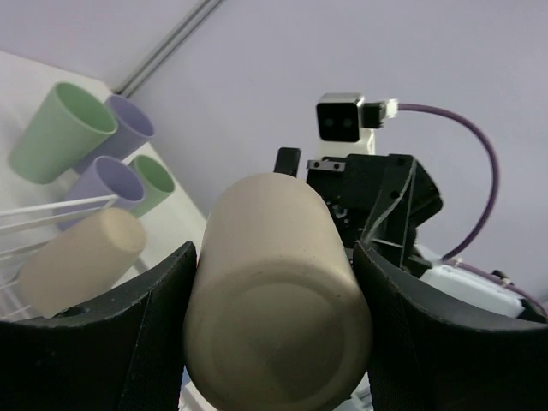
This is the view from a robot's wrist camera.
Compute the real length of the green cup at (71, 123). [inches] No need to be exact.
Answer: Roughly 6 in
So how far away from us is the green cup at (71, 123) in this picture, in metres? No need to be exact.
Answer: Roughly 0.41 m
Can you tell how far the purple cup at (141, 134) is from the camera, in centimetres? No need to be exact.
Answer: Roughly 52 cm
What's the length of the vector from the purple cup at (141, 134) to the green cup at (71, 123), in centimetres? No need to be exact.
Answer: Roughly 12 cm
